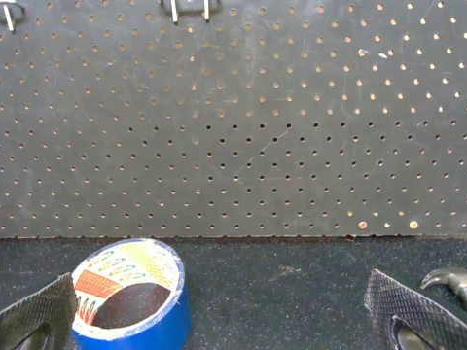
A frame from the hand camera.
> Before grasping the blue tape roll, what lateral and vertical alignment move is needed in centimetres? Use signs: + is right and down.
[-4.2, 11.3]
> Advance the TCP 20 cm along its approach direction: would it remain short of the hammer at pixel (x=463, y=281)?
no
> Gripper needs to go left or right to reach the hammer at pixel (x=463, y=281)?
right
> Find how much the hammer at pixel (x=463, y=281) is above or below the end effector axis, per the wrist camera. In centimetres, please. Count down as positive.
12.5
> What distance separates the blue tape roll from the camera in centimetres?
20.6
